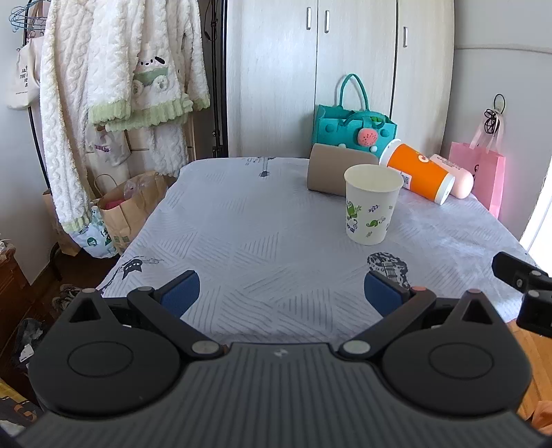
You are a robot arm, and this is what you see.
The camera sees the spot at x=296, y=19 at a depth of 76 centimeters.
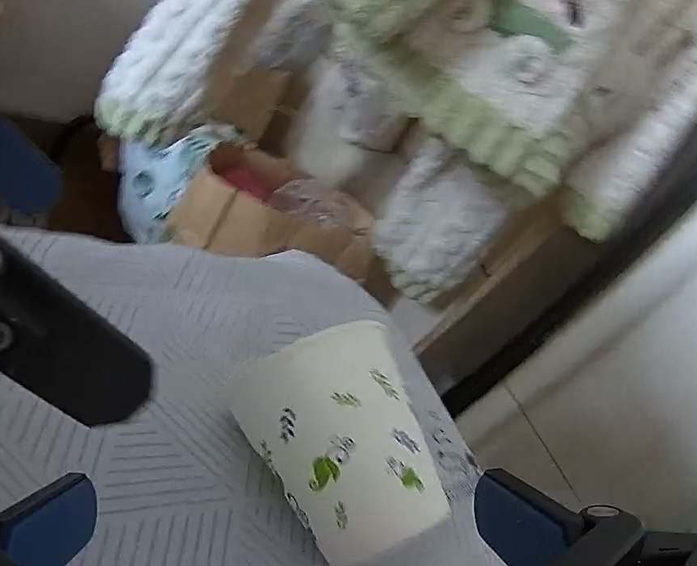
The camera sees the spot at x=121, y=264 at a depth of 25 centimeters.
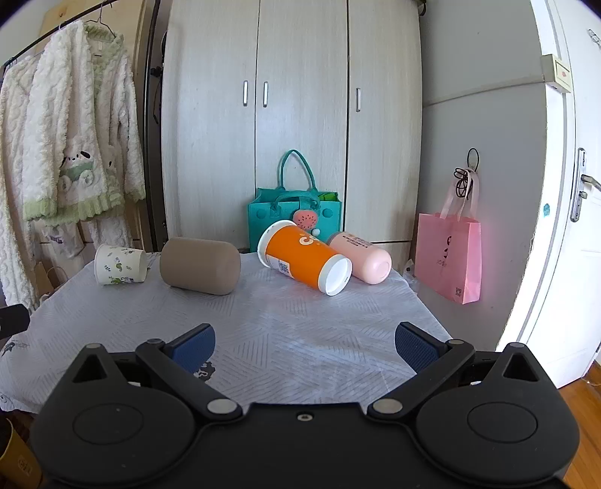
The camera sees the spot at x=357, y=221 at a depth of 111 centimeters.
